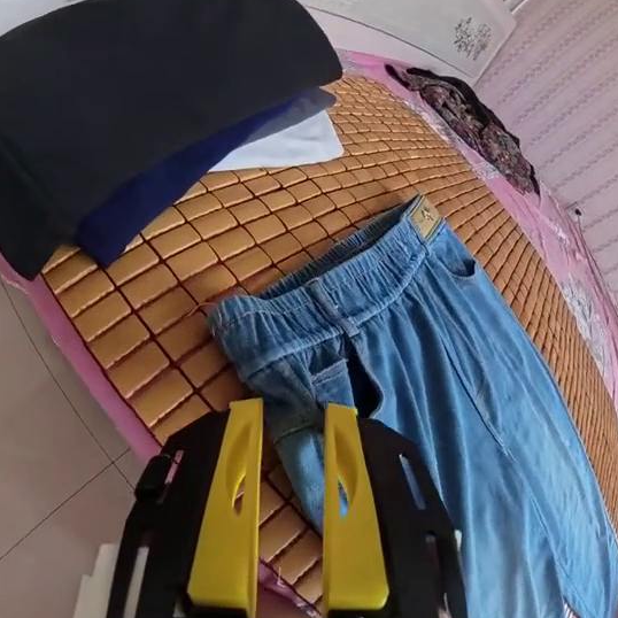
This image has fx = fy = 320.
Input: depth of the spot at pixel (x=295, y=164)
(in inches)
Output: 15.6 inches
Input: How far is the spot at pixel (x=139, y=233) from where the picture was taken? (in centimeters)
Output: 26.2 centimeters
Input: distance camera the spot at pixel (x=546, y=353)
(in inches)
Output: 20.3 inches
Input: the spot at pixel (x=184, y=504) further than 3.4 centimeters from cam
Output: yes
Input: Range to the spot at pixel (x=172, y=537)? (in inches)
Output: 2.2 inches
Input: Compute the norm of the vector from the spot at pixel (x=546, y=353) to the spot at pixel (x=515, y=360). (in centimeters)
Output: 16.4 centimeters
